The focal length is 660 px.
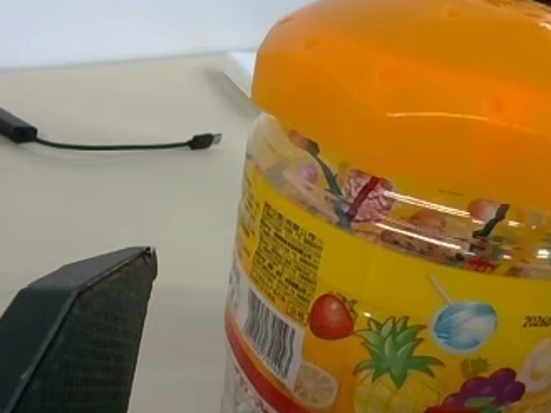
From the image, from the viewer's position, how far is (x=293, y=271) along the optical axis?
0.625 feet

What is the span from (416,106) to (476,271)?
4.6 cm

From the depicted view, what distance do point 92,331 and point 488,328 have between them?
124 mm

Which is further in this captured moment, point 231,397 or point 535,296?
point 231,397

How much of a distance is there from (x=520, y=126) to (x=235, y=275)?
0.113 metres

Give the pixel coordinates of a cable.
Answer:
(5,121)

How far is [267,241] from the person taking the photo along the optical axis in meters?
0.198

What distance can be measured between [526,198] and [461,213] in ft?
0.056

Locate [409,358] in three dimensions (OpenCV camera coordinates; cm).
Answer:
(3.7, 4.3, 18.0)

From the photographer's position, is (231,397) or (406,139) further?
(231,397)

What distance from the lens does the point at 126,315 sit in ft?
0.299

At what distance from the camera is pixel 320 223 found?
0.179m

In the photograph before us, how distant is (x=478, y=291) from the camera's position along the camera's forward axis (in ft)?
0.552

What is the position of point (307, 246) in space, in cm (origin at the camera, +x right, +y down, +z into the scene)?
(0.9, 1.1, 18.4)

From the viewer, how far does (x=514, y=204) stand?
160 millimetres

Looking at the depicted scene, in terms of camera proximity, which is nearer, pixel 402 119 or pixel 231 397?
pixel 402 119

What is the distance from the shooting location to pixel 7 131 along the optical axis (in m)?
0.563

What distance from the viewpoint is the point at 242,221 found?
0.214m
